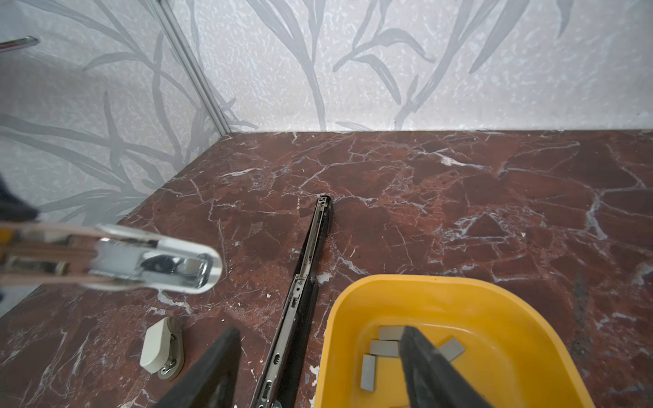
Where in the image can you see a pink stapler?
(152, 264)

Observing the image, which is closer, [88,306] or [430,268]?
[430,268]

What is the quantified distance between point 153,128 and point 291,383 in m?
0.710

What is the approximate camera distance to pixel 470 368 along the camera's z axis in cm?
20.5

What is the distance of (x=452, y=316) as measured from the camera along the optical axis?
22.3 cm

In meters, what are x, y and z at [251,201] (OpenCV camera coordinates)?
(-0.137, -0.008, 0.472)

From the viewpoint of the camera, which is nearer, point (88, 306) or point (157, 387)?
point (157, 387)

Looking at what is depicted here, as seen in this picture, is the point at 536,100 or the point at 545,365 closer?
the point at 545,365

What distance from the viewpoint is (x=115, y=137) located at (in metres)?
0.577

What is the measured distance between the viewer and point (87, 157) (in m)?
0.539

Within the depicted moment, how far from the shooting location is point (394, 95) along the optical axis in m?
0.515

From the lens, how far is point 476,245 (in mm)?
288

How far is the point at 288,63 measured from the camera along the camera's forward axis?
1.893 feet

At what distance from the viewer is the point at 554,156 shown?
0.356 metres

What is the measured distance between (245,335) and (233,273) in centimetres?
9.8

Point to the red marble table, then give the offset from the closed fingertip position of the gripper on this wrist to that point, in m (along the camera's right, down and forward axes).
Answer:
(423, 198), offset (0.167, -0.062, 0.269)

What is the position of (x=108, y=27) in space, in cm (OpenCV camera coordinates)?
(-49.3, -39.3, 54.2)

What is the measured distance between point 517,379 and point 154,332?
0.373 metres

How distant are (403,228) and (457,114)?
30.9 centimetres
